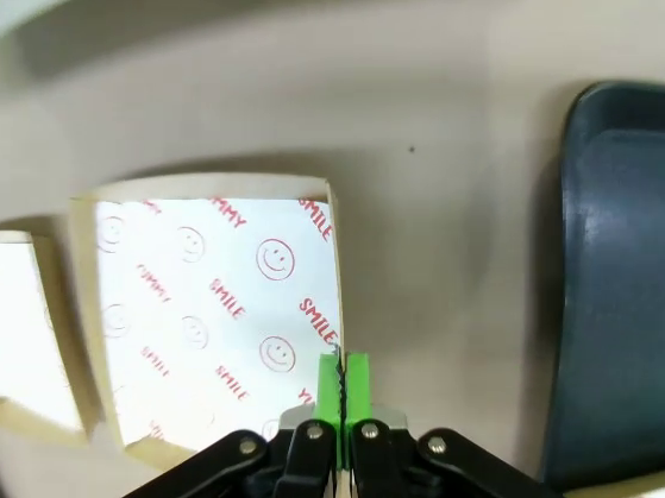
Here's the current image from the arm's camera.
Question: What's the range from the camera to the point at column 344, row 215, in millimetres? No need to be exact. Use a full sentence.
Answer: The point at column 344, row 215 has a depth from the camera of 200 mm.

Question: Distance of the point at column 170, row 218 from the lens, in millimetres? No need to be exact. Use a full sentence.
Answer: Seen from the camera, the point at column 170, row 218 lies at a depth of 193 mm.

Question: Which one is closer up, the point at column 363, row 153 or the point at column 115, row 413? Use a full sentence.
Answer: From the camera's viewpoint, the closer of the point at column 363, row 153 and the point at column 115, row 413 is the point at column 363, row 153.

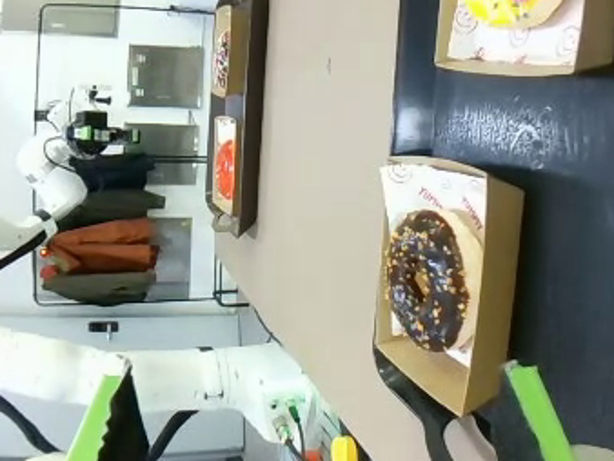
Question: What's the range from the camera to the point at column 157, row 131, in millimetres? No need to be exact. Use a full sentence.
Answer: The point at column 157, row 131 has a depth from the camera of 4300 mm.

Question: Distance of the point at column 59, row 236 from the lens, in millimetres? No need to be exact. Use a full sentence.
Answer: Seen from the camera, the point at column 59, row 236 lies at a depth of 3938 mm.

Question: Which one is closer up, the point at column 200, row 73 or the point at column 300, row 2? Use a full sentence.
Answer: From the camera's viewpoint, the closer of the point at column 200, row 73 and the point at column 300, row 2 is the point at column 300, row 2.

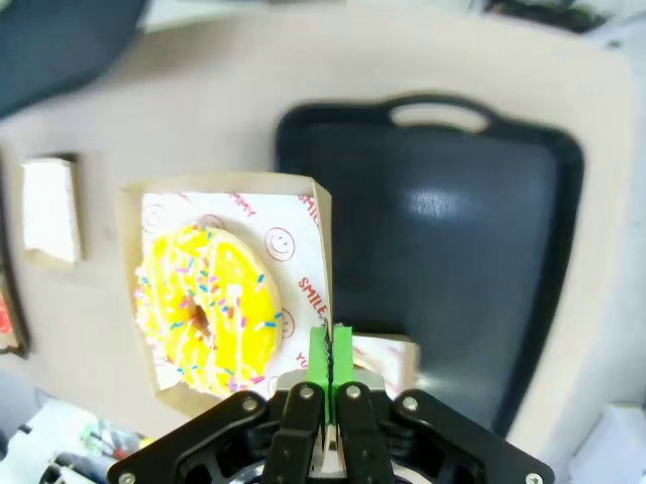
Question: What's the range from the camera to the point at column 585, row 353, in millimetres? No need to be exact. Use a full sentence.
Answer: The point at column 585, row 353 has a depth from the camera of 346 mm.

Question: Distance of the point at column 364, row 460 from the lens, in millimetres? No need to be exact. Use a full sentence.
Answer: Seen from the camera, the point at column 364, row 460 lies at a depth of 75 mm.

Question: Which one is closer up, the point at column 442, row 90 or the point at column 456, row 366? Use a full sentence.
Answer: From the camera's viewpoint, the closer of the point at column 442, row 90 and the point at column 456, row 366 is the point at column 442, row 90.

